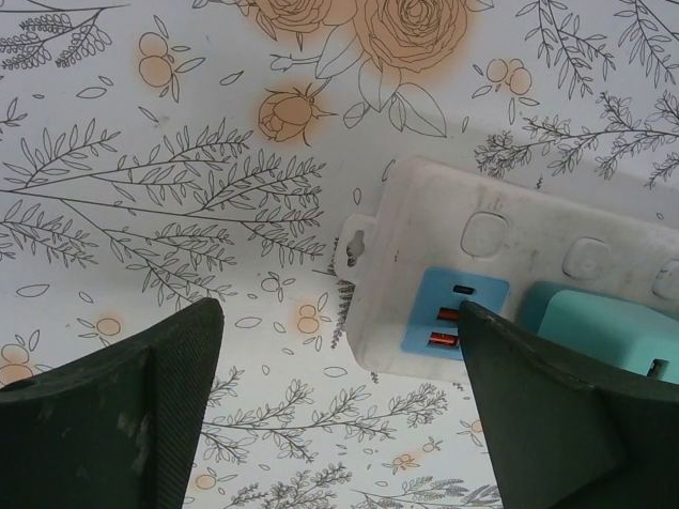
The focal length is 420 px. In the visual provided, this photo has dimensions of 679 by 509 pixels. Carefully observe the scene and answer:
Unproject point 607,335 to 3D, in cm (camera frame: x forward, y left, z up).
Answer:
(11.7, -7.5, -2.3)

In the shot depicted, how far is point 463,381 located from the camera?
0.164m

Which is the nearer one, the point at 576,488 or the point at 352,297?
the point at 576,488

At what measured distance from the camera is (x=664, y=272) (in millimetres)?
158

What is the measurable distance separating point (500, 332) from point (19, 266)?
165 mm

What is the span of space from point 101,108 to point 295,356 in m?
0.119

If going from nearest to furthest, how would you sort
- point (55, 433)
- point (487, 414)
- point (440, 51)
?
1. point (55, 433)
2. point (487, 414)
3. point (440, 51)

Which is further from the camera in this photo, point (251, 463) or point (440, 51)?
point (251, 463)

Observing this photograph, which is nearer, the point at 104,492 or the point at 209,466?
the point at 104,492

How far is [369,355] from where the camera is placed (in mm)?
152

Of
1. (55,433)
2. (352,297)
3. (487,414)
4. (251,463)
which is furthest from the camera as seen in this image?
(251,463)

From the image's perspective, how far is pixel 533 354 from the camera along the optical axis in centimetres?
9.2

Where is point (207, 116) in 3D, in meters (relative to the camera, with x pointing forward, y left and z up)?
(0.145, 0.046, 0.048)

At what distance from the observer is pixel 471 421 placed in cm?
20.9

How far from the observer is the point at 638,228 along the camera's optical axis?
6.01 inches

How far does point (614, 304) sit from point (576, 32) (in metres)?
0.100

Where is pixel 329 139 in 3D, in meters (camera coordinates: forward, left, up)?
(0.154, 0.004, 0.042)

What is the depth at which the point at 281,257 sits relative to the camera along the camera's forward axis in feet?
0.543

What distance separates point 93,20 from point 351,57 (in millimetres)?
83

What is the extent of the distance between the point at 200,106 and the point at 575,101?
142 mm

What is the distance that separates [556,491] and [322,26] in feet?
0.476

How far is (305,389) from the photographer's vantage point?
0.614 ft

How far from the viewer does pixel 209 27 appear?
13.6cm
